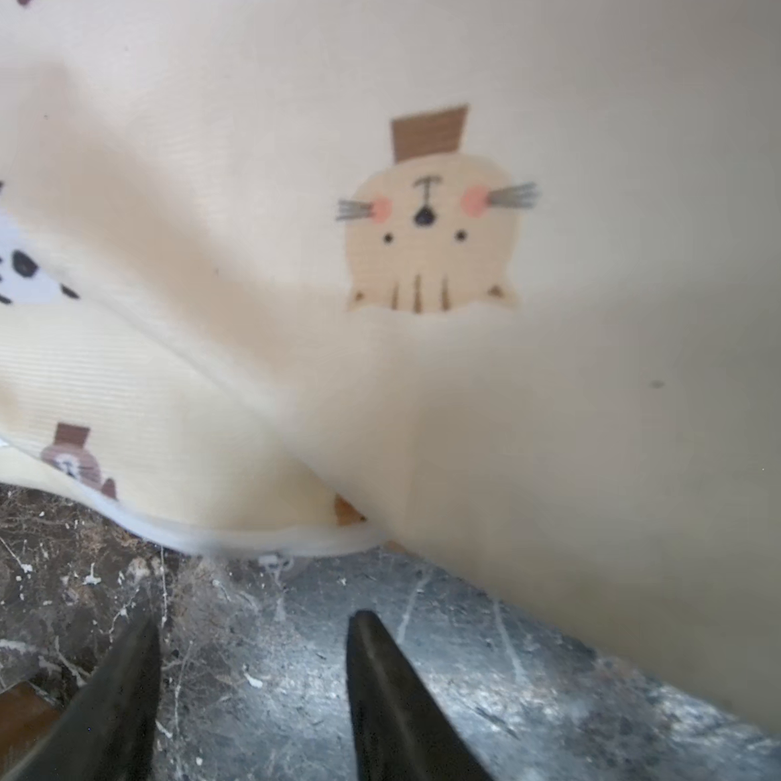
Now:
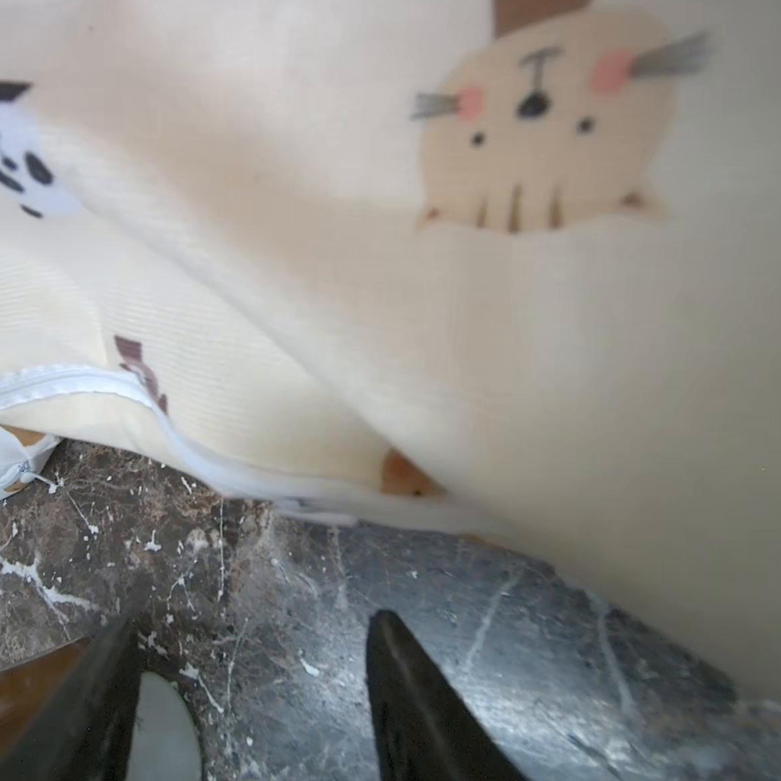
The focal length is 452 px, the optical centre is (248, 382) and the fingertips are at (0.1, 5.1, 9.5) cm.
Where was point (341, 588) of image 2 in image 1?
[279, 602]
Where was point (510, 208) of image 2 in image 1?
[414, 294]
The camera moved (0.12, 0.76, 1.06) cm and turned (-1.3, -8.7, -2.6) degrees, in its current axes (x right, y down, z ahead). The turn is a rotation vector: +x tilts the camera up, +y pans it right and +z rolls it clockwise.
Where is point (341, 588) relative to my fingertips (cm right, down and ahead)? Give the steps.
Match in image 1: (279, 602)
Lens distortion: small
Without the rotation = (279, 602) rotated by (1.3, 8.7, 2.6) degrees = (338, 597)
Parallax in y = 597 - 588 = 9 px, too small to triangulate
Estimated depth: about 18.2 cm
Right of the camera: about 3.7 cm
Down from the camera: about 7.8 cm
Offset = (right, down, depth) - fingertips = (3.7, 7.8, 18.2) - (0.1, 5.1, 9.5) = (3.6, 2.7, 8.7) cm
Would the fingertips close on that exact spot? no
